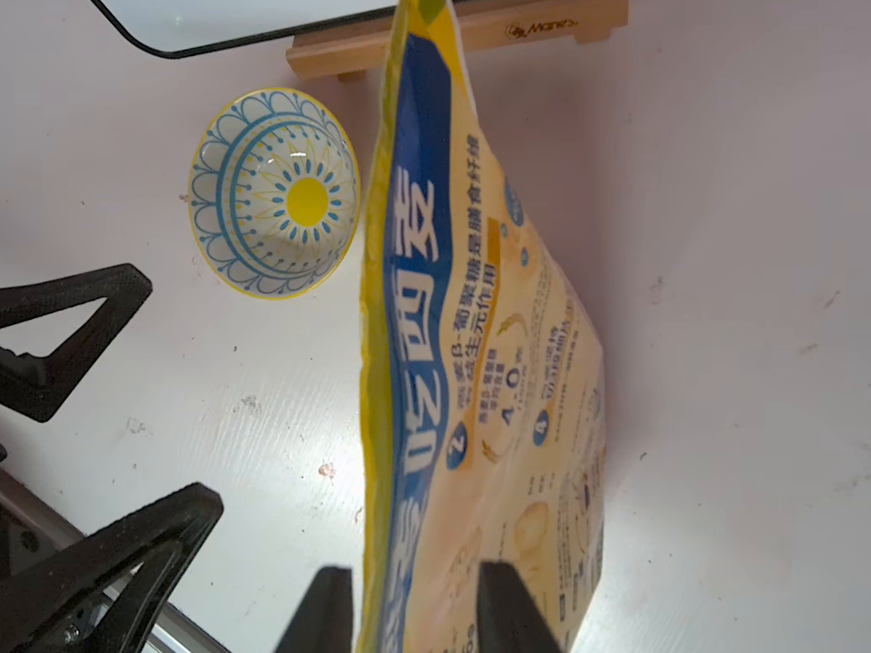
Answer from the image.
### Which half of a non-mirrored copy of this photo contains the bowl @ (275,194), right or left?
left

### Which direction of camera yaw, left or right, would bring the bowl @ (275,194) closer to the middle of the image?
left

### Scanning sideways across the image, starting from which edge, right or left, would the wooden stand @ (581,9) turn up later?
left

